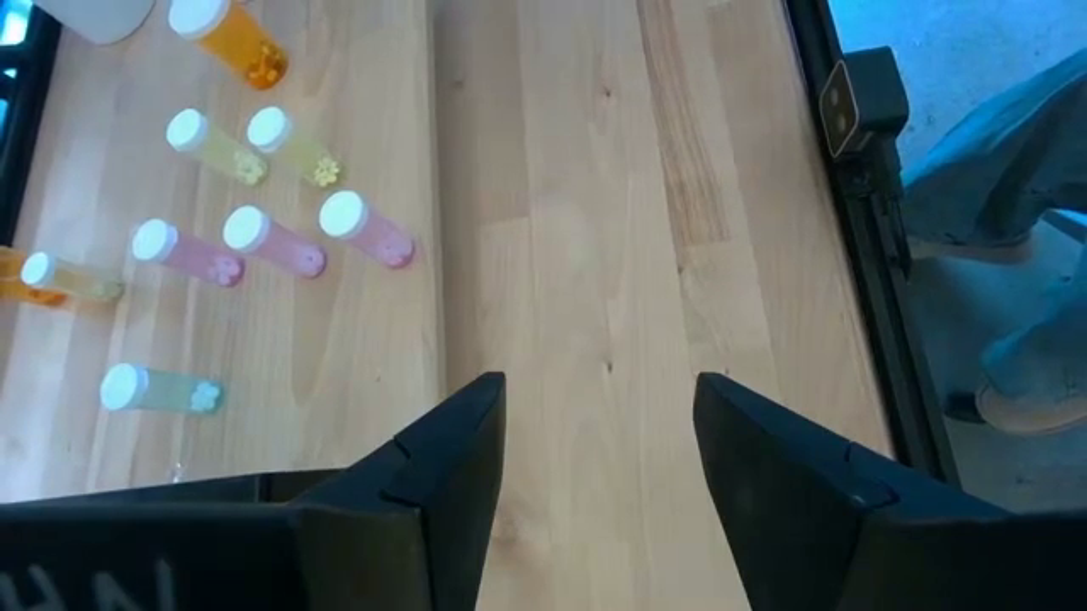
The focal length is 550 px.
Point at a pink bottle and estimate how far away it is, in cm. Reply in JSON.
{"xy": [163, 246], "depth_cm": 32.7}
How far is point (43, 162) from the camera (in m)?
0.552
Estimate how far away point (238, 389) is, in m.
0.358
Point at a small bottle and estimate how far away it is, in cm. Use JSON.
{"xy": [197, 138], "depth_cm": 34.6}
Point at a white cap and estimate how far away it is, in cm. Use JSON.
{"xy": [269, 124], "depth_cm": 33.0}
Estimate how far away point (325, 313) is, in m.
0.356
